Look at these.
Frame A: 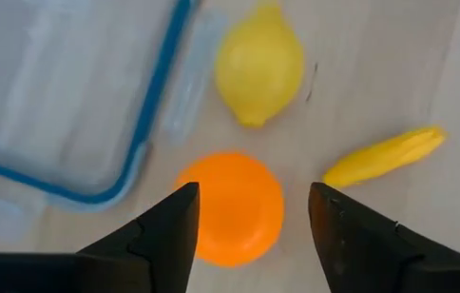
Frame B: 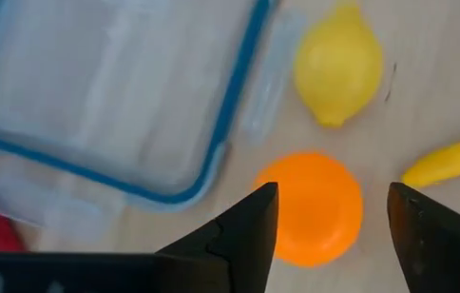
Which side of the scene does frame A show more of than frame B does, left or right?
right
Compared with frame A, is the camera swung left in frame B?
yes
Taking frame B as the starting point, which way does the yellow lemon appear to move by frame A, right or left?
left
